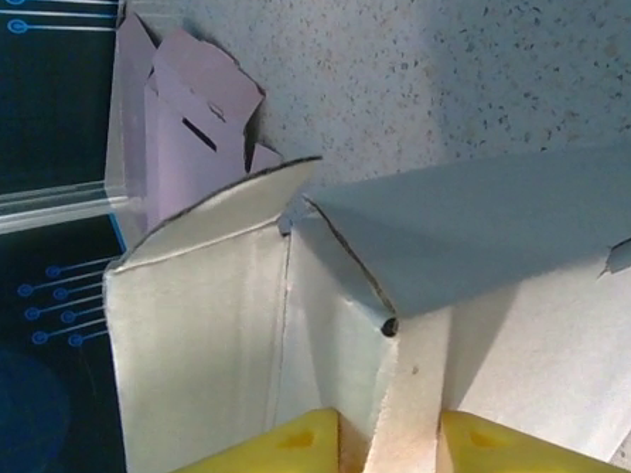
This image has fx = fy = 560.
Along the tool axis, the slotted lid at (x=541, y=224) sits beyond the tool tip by 2 centimetres.
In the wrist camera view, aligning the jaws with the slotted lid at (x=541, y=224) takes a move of 3 centimetres to the right and 3 centimetres up.
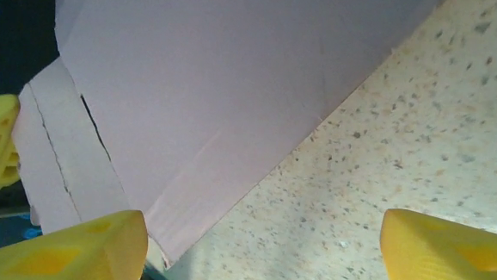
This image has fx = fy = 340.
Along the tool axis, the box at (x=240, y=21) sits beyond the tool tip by 7 centimetres.
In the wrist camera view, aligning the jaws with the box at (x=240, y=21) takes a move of 1 centimetre to the left and 4 centimetres up.
